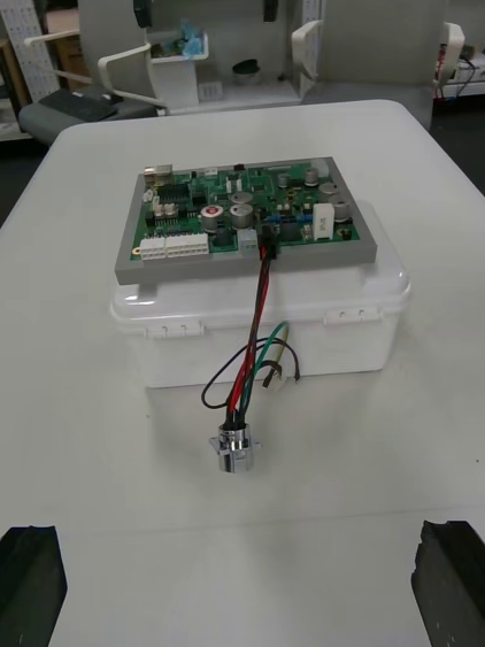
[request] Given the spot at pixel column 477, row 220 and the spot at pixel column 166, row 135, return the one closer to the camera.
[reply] The spot at pixel column 477, row 220.
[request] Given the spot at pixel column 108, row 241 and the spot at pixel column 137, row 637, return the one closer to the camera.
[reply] The spot at pixel column 137, row 637.
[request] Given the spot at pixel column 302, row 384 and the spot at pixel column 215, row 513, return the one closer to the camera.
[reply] The spot at pixel column 215, row 513.
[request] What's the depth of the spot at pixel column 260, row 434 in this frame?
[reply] 0.388 metres.
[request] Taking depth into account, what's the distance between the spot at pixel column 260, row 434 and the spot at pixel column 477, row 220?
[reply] 0.460 metres.
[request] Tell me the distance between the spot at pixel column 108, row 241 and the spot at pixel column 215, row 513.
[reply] 0.430 metres.
